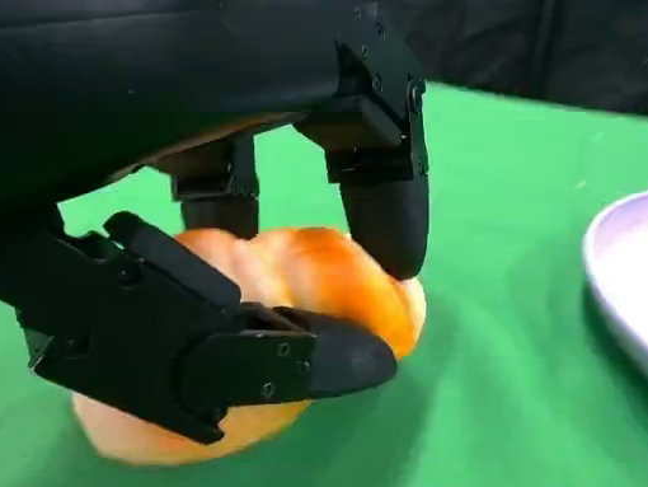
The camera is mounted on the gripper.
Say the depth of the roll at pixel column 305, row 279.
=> Estimated at 12.8 centimeters.
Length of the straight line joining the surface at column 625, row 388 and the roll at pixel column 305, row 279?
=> Roughly 11.7 centimeters.
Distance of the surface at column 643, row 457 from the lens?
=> 13.9 centimeters from the camera.
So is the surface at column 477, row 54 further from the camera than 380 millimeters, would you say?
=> yes
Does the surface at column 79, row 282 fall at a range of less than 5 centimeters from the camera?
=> no
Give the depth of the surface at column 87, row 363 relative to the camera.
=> I'd estimate 8.1 centimeters.
